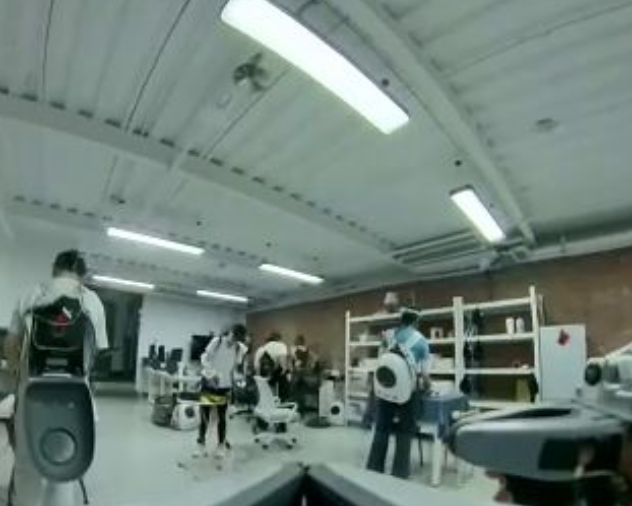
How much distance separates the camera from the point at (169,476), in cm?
210.4 centimeters or so.

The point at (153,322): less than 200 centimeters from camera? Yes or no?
no

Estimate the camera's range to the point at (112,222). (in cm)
I'd estimate 384.7 centimeters.

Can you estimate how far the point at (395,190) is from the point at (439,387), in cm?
259.4 centimeters

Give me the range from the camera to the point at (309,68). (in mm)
1514 millimeters, roughly.

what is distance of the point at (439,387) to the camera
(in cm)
The camera is 364.8 centimeters from the point at (439,387).

